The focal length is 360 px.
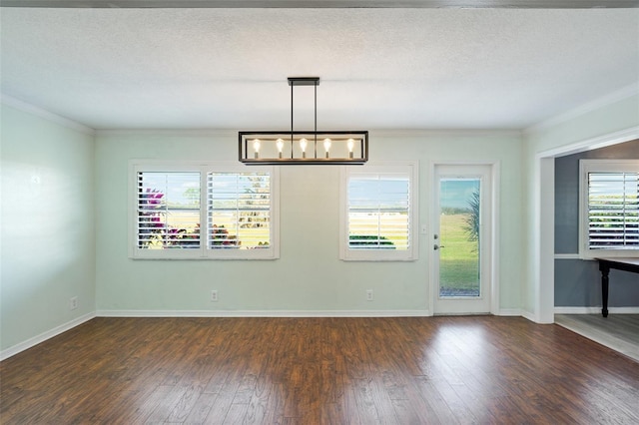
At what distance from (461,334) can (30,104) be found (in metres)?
5.46

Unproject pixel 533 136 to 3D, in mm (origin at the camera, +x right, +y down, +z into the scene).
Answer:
(2892, -1031, 4891)

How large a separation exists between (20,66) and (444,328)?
5009mm

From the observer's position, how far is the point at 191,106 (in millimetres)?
3951

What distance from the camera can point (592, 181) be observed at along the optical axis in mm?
5168

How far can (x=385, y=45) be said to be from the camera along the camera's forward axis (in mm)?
2482

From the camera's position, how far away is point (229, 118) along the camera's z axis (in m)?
4.46

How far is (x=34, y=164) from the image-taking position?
13.2 ft

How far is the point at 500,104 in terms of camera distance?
3836 mm

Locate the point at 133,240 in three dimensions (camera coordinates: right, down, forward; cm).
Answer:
(-260, 40, 506)

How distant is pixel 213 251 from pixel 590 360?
451cm

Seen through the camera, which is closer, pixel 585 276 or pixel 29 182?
pixel 29 182

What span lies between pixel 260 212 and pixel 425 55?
3143 mm

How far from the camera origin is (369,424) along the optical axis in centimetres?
249

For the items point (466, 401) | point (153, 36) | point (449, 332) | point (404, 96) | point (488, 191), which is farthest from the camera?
point (488, 191)

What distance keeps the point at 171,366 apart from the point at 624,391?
3.92 meters

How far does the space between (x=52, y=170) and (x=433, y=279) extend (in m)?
5.07

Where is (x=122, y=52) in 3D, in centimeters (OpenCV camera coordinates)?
(-142, -115, 261)

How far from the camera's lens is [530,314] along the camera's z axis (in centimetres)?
492

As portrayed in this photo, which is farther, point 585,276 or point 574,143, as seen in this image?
point 585,276

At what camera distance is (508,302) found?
5.12 meters

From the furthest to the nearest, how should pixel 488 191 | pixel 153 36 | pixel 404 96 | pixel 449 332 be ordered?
pixel 488 191
pixel 449 332
pixel 404 96
pixel 153 36

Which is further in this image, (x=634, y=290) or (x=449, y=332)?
(x=634, y=290)
